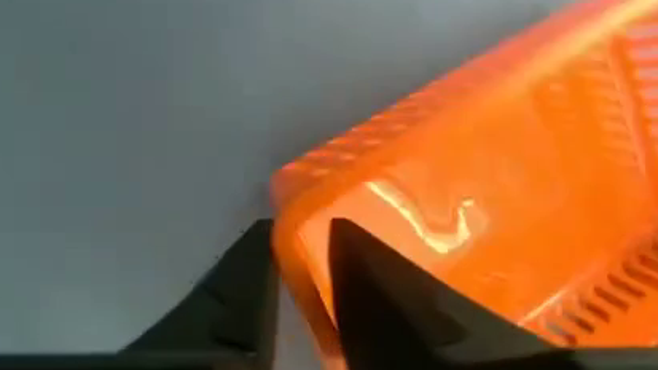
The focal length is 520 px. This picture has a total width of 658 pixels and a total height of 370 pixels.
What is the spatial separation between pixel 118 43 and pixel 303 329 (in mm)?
99

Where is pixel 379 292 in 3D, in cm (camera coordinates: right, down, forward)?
(0.7, 1.5, 7.5)

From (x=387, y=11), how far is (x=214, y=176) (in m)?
0.073

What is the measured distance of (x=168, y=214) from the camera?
0.141m

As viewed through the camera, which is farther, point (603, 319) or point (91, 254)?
point (603, 319)

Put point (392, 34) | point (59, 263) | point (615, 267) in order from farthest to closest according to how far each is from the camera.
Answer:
1. point (615, 267)
2. point (392, 34)
3. point (59, 263)

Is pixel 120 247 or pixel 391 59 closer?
pixel 120 247

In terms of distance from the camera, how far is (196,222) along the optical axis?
0.144 m

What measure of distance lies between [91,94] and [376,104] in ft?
0.272

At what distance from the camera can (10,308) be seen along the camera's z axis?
0.129m

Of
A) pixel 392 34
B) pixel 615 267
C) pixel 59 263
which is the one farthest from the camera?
pixel 615 267

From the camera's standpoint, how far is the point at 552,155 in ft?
0.558

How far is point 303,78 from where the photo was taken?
0.151 meters

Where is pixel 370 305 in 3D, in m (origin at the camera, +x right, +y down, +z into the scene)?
(0.006, 0.018, 0.080)

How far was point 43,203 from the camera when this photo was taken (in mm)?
129

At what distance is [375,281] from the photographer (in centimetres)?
7.7

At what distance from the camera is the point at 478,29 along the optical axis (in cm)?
17.1

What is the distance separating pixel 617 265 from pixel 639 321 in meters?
0.020

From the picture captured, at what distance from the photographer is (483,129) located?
15.8 cm

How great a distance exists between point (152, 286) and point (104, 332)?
18 mm

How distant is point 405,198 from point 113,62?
0.088 metres

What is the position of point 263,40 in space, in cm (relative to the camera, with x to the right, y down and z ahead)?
(-1.9, -4.1, 14.5)

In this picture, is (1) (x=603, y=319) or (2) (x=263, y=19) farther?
(1) (x=603, y=319)
